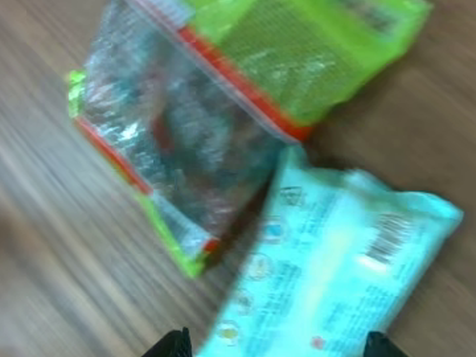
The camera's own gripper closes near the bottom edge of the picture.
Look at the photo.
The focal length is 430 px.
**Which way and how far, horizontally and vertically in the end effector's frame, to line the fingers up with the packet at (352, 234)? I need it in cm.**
3.3 to the right, 2.3 down

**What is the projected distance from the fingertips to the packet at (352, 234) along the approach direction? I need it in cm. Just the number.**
9.3

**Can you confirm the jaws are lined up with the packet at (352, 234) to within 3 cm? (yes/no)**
no

